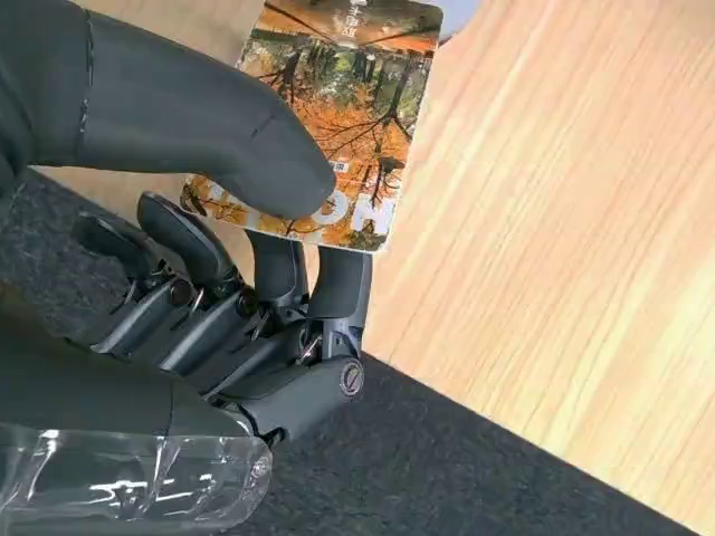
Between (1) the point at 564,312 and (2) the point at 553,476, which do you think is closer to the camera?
(1) the point at 564,312

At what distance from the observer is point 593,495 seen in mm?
1110

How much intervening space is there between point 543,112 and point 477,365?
113 mm

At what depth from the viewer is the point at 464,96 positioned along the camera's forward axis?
0.646ft

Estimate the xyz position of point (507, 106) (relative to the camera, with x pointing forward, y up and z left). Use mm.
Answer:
(207, 68, -62)

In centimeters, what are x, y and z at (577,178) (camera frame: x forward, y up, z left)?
(22.2, 4.0, -9.7)

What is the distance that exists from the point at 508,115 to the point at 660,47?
87mm

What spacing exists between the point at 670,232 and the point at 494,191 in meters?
0.10

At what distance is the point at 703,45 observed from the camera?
0.24 m

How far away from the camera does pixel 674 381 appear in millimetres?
250

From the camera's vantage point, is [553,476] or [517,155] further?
[553,476]

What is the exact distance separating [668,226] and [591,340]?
0.220 feet

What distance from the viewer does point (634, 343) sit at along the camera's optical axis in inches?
9.47

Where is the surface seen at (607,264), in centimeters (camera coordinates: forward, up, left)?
(23.1, 0.2, -11.5)

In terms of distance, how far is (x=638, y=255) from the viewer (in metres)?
0.24

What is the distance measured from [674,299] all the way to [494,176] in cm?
11.7

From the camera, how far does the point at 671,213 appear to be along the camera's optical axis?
0.24 metres

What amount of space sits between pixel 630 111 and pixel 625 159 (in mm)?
22

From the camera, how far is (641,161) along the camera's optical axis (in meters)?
0.23

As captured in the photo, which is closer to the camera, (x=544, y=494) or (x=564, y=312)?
(x=564, y=312)

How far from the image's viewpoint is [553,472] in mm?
1061
